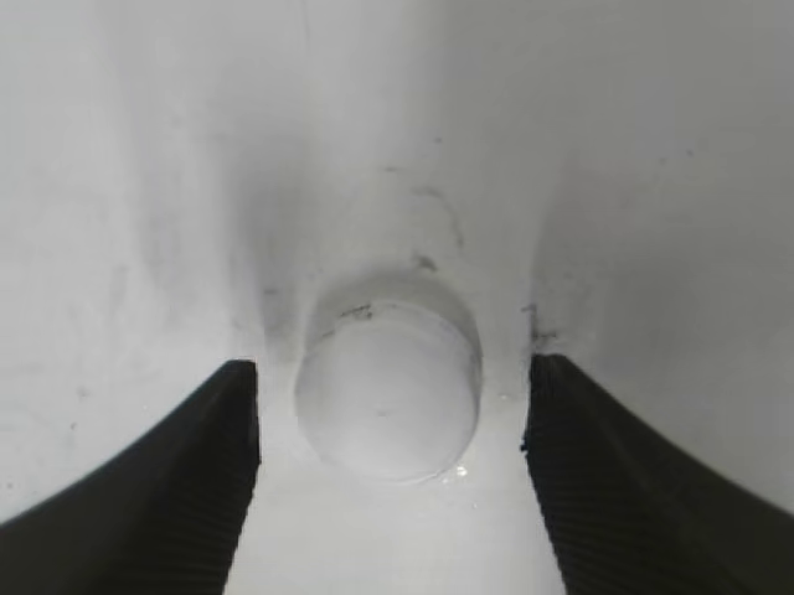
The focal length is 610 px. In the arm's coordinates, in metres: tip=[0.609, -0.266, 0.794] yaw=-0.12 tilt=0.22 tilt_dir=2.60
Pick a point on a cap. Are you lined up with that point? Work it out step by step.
Cap: at (387, 394)
Spot straight below the gripper: (397, 392)
Error right in the picture ≈ -0.002 m
Error up in the picture ≈ 0.000 m
Picture right, in the arm's axes = (cos(yaw), sin(yaw)) = (cos(-0.12), sin(-0.12)) = (0.993, -0.120)
Picture up, in the arm's axes = (-sin(yaw), cos(yaw)) = (0.120, 0.993)
Move = error right × picture right + error up × picture up = -0.002 × (0.993, -0.120) + 0.000 × (0.120, 0.993) = (-0.002, 0.000) m
New position = tip + move = (0.609, -0.266) + (-0.002, 0.000) = (0.607, -0.266) m
Distance to move = √((-0.002)² + 0.000²) = 0.002 m
Lined up (within 0.02 m)? 0.002 < 0.02, so yes
